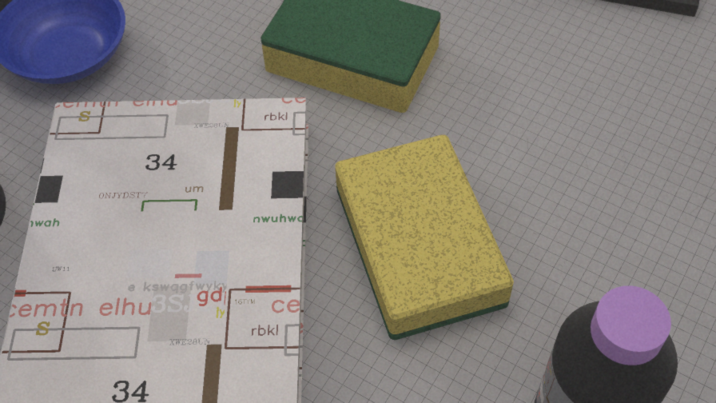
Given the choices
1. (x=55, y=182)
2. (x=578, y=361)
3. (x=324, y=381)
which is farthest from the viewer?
(x=55, y=182)

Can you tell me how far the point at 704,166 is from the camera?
566 mm

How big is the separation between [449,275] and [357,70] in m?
0.150

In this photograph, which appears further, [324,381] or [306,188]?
[306,188]

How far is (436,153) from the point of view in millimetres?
541

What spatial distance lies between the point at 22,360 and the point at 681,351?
0.340 meters

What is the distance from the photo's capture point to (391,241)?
509 millimetres

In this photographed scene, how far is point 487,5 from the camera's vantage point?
25.35 inches

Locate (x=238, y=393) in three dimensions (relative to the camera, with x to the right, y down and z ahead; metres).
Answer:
(-0.058, 0.094, 0.463)

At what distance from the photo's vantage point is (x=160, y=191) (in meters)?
0.532

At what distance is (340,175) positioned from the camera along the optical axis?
535mm

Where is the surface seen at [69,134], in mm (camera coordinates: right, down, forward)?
(-170, -39, 556)

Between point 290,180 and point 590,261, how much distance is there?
0.175 m

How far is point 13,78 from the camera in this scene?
24.27 inches

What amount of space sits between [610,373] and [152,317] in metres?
0.231

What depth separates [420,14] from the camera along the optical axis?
59.7 cm

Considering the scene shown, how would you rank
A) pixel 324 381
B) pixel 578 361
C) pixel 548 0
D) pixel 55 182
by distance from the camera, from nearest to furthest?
pixel 578 361 → pixel 324 381 → pixel 55 182 → pixel 548 0

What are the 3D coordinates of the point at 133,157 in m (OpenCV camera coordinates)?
(-0.130, -0.026, 0.545)

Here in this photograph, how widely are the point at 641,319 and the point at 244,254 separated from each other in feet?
0.704

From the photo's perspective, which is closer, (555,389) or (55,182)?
(555,389)

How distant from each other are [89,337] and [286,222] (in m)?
0.119

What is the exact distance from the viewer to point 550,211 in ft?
1.805

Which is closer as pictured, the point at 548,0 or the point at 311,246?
the point at 311,246
